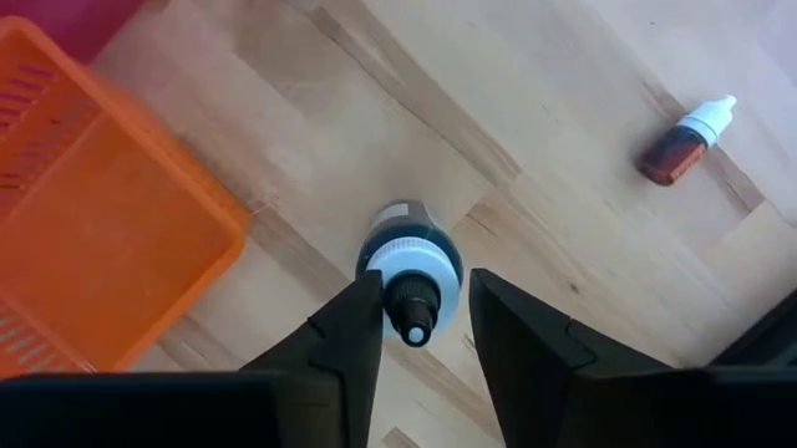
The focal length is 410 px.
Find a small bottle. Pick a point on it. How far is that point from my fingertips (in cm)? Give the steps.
Where the fingertips would meet: at (435, 291), depth ~ 10.9 cm
Small bottle: at (679, 148), depth ~ 18.3 cm
Ahead = object depth - fingertip depth = 18.3 - 10.9 = 7.4 cm
Right of the fingertips ~ 11.9 cm
Down from the fingertips ~ -5.2 cm
Distance = sqrt(ahead**2 + right**2 + down**2) = sqrt(7.4**2 + 11.9**2 + (-5.2)**2) = 14.9 cm
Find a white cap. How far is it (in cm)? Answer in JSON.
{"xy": [710, 118], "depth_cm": 18.2}
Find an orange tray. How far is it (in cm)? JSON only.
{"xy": [122, 222], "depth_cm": 20.4}
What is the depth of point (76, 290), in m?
0.210
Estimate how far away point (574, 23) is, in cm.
18.9
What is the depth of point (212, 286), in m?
0.211
